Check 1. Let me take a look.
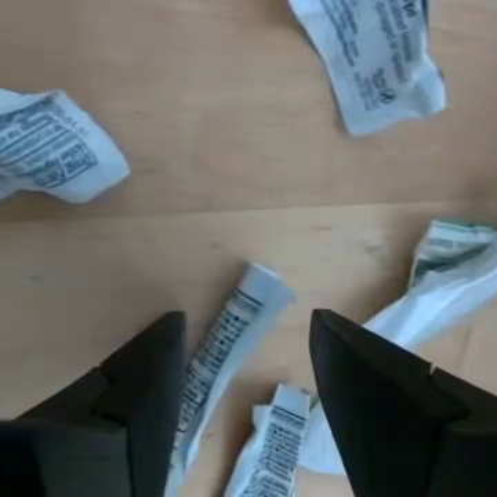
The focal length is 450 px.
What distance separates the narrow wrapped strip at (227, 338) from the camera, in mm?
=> 105 mm
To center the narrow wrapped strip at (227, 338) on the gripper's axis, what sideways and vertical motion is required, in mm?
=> Left 5 mm, down 1 mm
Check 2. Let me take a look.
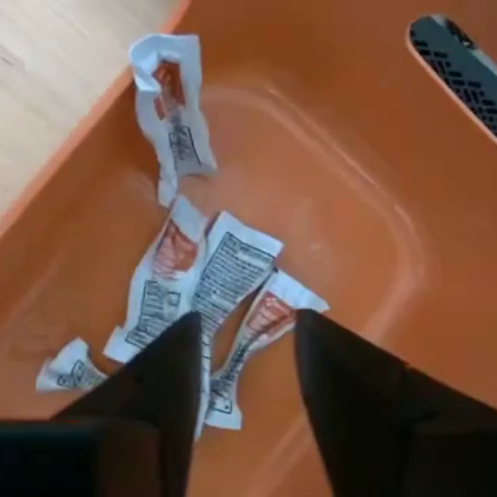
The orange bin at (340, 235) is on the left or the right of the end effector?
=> Right
